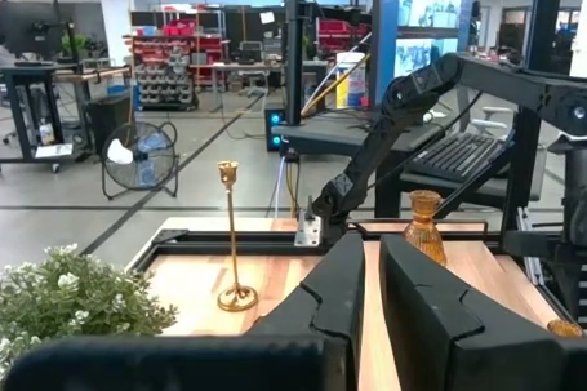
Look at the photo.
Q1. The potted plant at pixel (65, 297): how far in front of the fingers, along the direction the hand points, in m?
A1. 0.19

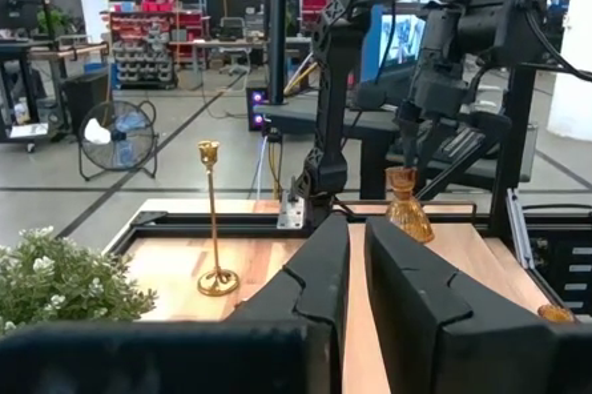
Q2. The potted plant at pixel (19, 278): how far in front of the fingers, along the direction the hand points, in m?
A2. 0.16

